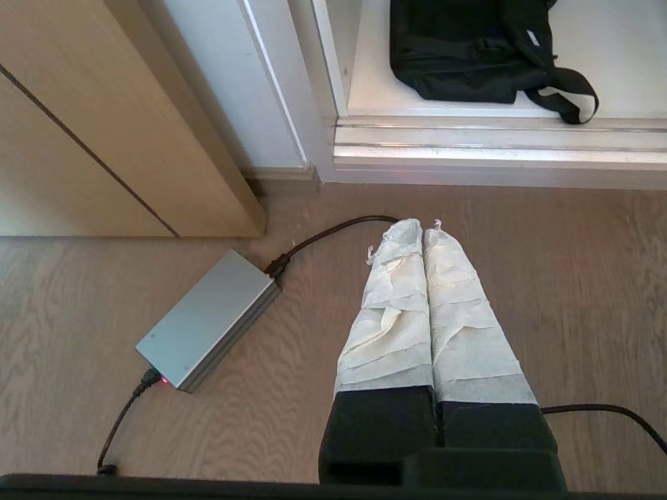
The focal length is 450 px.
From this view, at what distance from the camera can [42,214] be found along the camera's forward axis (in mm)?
812

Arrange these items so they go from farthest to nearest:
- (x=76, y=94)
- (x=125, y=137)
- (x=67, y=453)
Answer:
(x=67, y=453)
(x=125, y=137)
(x=76, y=94)

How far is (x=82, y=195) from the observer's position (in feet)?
2.412

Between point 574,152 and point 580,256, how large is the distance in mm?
180

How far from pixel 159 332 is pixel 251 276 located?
169 millimetres

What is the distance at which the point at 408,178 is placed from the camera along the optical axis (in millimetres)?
837

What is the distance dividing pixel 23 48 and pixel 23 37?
0.016 m

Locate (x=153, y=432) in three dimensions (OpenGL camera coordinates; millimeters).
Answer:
(-283, -289, -734)

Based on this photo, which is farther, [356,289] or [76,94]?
[356,289]

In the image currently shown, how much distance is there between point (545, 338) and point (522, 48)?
475 mm

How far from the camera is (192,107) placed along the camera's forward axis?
564mm

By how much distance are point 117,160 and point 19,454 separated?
0.513m

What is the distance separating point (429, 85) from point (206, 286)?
1.702ft

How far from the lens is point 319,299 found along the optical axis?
78.1 centimetres

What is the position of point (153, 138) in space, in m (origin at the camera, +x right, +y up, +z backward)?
(-0.221, 0.138, -0.583)

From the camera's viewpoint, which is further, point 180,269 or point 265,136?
point 180,269

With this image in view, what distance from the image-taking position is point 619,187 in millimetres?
773

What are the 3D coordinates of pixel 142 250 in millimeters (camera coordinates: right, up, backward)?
(-358, -1, -887)

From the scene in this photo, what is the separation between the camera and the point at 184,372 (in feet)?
2.313

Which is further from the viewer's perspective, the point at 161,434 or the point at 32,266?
the point at 32,266

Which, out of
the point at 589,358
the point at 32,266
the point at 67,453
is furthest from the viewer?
the point at 32,266

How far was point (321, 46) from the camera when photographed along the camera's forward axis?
0.721 metres

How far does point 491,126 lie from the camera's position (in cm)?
79.2
